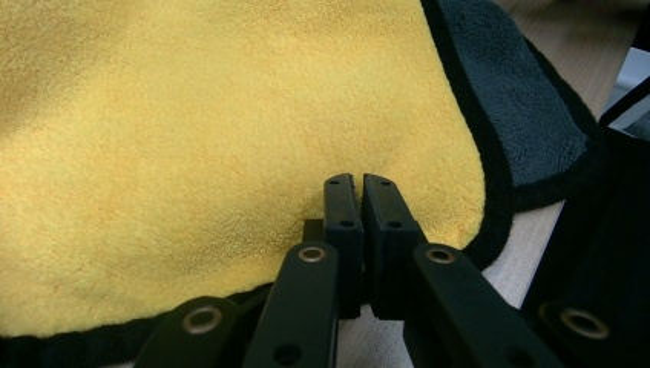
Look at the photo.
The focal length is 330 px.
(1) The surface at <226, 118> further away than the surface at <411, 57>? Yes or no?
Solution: No
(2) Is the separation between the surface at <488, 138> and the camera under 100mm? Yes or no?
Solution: No
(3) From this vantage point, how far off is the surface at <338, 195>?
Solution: 93mm.
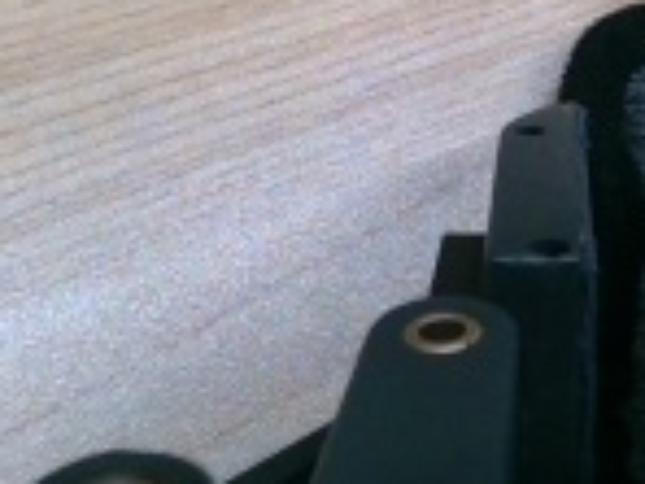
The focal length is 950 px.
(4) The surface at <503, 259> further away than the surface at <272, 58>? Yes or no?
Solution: No
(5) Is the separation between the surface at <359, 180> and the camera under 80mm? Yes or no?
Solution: No
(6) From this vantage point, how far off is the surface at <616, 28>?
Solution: 113mm.
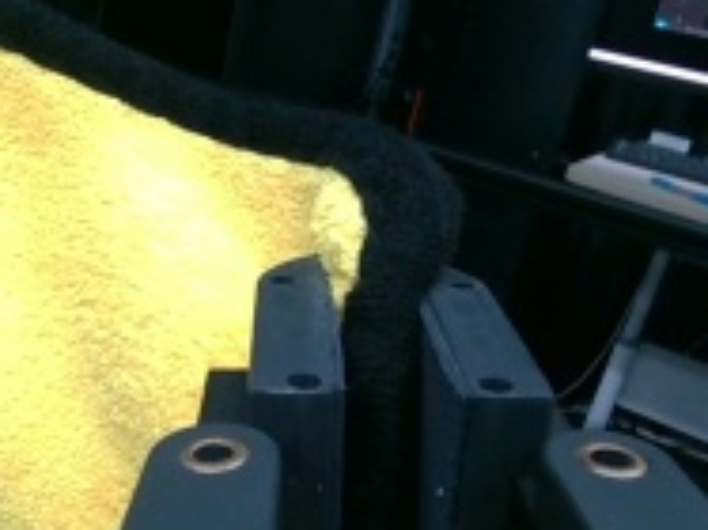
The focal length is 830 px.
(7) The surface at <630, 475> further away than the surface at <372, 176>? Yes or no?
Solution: No
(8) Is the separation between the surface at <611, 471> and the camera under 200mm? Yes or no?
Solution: Yes
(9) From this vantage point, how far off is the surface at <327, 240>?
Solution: 104mm.
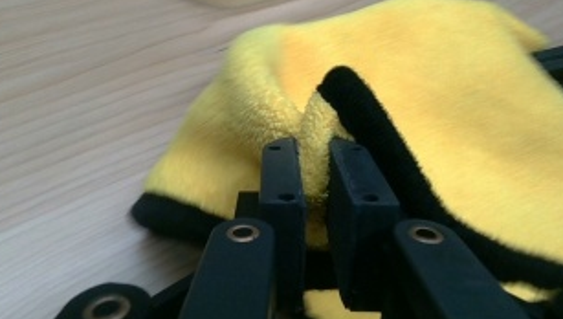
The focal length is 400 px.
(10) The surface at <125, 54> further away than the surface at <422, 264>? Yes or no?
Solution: Yes
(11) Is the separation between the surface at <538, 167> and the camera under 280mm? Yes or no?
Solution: Yes
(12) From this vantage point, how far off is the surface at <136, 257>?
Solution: 147mm.
